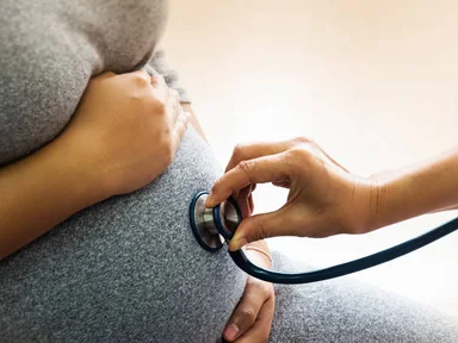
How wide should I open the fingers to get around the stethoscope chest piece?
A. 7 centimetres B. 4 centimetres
B

